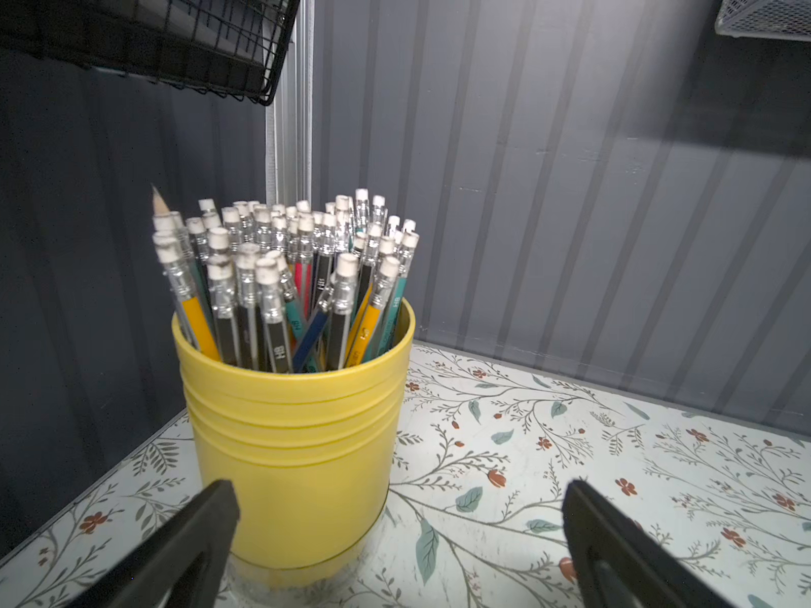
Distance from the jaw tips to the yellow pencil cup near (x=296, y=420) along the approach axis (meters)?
0.037 m
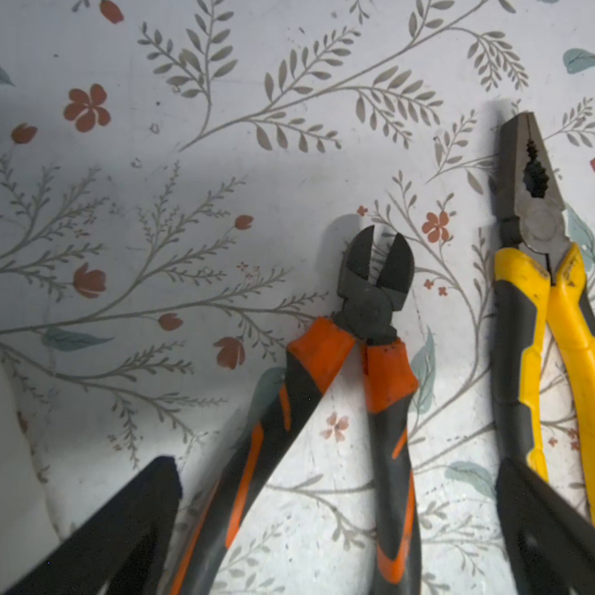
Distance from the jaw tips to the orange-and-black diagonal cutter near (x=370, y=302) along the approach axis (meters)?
0.054 m
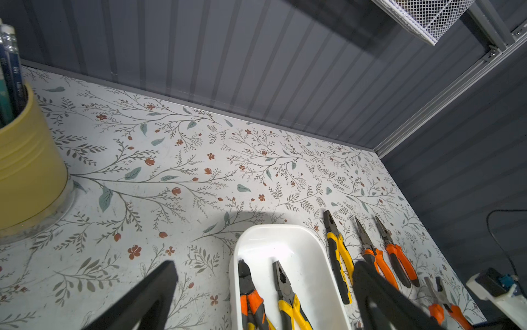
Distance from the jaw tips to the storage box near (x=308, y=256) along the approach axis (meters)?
0.167 m
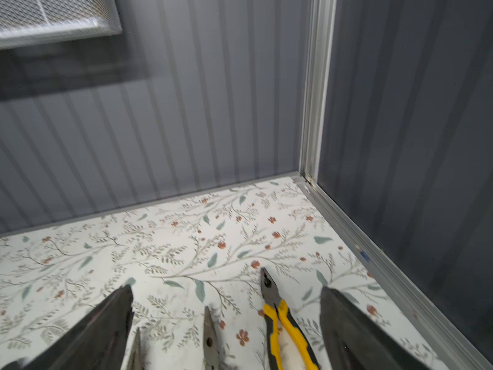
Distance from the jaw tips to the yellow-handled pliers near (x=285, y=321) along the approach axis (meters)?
0.099 m
